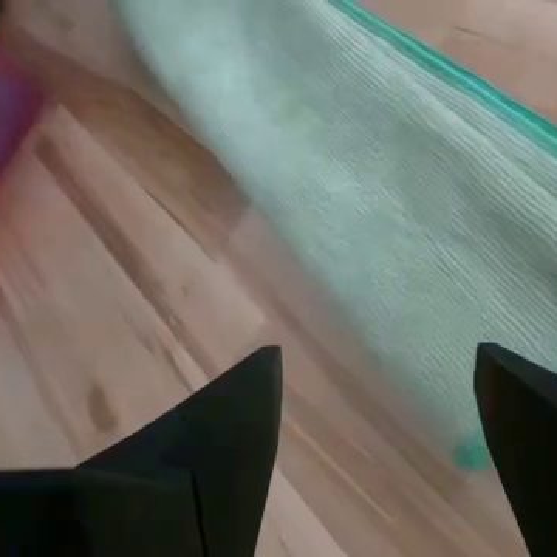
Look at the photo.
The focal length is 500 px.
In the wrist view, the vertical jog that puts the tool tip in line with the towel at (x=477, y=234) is 0.7 cm up.
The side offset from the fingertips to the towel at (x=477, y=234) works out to 4.1 cm right.
